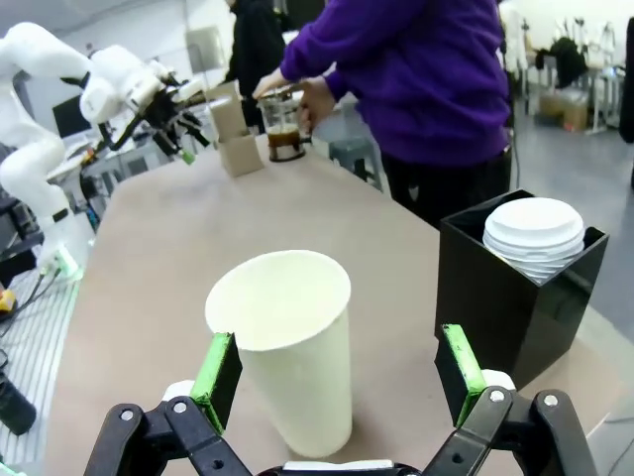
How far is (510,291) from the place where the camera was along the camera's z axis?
9.07 inches

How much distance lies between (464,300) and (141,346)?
38.8 cm

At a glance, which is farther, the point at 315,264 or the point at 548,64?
the point at 548,64

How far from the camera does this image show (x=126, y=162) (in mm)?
2133

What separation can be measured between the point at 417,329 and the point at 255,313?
20.9 cm

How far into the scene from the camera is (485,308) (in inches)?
10.40

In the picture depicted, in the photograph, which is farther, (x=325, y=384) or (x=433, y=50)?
(x=433, y=50)

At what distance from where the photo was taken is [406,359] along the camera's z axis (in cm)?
34.5

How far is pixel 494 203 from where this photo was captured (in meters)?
0.31

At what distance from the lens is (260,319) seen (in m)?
0.24

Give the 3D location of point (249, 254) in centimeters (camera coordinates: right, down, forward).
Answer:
(-10.8, 1.4, 56.5)

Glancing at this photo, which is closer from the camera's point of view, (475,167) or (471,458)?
(471,458)

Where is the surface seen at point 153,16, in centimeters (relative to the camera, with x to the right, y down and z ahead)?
(-284.7, -397.2, 489.8)

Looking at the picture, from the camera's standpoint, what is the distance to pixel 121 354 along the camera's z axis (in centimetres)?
41.1

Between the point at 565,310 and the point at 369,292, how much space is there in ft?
0.80

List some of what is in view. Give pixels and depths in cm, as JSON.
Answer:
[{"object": "cup", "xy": [291, 348], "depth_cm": 17.9}, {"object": "black box", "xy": [496, 297], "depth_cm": 24.8}]

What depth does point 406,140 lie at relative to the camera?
650 millimetres

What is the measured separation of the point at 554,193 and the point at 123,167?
315.9cm
